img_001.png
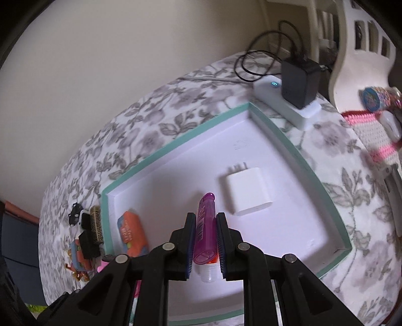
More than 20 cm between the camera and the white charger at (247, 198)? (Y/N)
N
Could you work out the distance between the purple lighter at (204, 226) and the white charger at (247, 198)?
5.7 cm
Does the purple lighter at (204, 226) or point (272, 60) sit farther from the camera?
point (272, 60)
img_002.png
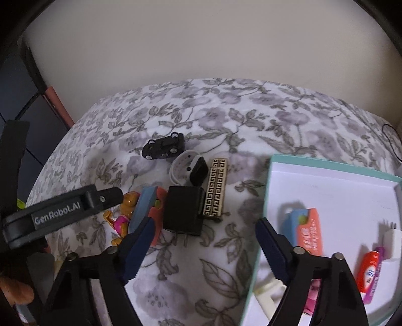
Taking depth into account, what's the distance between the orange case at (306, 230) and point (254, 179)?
9.2 cm
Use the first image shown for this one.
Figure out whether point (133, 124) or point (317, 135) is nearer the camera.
point (317, 135)
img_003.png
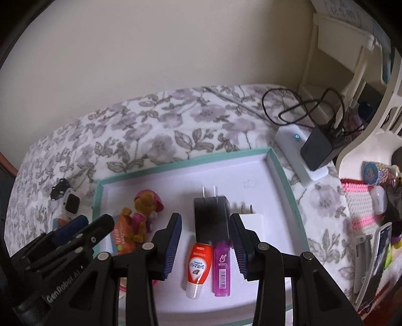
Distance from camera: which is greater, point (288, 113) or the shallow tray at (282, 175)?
point (288, 113)
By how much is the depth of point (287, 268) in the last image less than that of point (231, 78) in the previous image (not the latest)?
30.0 cm
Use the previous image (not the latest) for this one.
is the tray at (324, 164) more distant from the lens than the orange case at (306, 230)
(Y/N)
Y
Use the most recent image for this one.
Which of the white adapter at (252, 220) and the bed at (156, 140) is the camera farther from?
the bed
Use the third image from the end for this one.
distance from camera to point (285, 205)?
15.4 cm
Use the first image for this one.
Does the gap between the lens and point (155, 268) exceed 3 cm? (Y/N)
Y
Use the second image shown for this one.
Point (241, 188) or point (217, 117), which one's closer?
point (241, 188)
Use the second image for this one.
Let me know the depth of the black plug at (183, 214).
15.6 cm
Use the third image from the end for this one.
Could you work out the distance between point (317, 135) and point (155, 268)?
23.8 cm
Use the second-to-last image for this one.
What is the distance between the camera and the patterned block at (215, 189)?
17.7 cm
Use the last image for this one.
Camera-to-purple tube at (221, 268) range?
16.0 cm
